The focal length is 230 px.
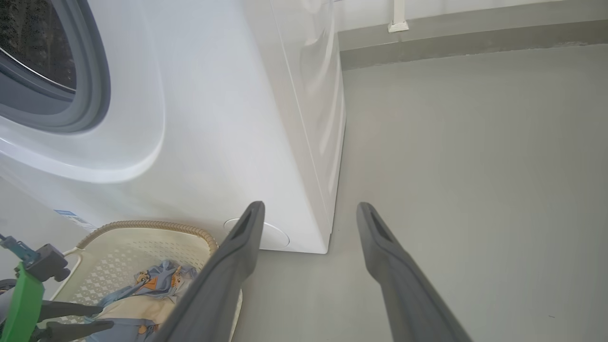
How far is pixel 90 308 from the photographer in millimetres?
325

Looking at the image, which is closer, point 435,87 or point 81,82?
point 81,82

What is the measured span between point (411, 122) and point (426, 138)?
0.070 metres

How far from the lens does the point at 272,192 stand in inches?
10.77

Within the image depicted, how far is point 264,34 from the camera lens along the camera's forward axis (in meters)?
0.168

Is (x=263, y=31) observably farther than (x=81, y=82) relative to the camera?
No

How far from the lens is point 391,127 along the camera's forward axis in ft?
1.918

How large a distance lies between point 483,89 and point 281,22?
0.655 metres

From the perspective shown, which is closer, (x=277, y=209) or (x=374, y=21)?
(x=277, y=209)

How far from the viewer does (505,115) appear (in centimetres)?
51.8

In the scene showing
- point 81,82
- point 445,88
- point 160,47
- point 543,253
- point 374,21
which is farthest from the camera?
point 374,21

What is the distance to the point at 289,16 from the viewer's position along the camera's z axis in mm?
213

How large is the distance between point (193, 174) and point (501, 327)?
426 mm

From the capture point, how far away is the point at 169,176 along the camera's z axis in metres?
0.289

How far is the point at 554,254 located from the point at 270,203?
1.351ft

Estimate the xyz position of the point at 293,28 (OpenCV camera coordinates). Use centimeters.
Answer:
(-0.7, -14.2, 22.5)

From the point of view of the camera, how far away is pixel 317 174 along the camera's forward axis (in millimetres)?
308

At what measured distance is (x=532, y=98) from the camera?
0.535 meters

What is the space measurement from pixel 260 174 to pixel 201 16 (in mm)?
151

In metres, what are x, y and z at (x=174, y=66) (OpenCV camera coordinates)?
(-0.097, -0.081, 0.174)

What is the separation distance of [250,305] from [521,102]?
74.4 centimetres

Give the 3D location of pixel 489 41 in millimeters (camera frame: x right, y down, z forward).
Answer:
(597, -416, 699)

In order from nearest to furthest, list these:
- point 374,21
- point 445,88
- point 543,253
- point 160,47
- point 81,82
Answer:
point 160,47
point 81,82
point 543,253
point 445,88
point 374,21
